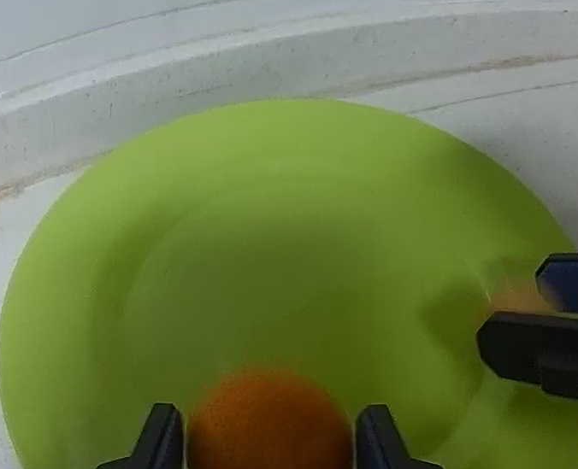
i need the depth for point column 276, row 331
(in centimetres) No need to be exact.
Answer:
18
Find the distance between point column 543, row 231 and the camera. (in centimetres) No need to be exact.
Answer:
20
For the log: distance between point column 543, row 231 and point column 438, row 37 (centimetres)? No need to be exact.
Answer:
15
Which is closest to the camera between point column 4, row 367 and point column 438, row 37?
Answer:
point column 4, row 367
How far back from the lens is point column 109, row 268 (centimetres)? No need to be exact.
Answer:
19
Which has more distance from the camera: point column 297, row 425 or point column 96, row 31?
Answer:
point column 96, row 31
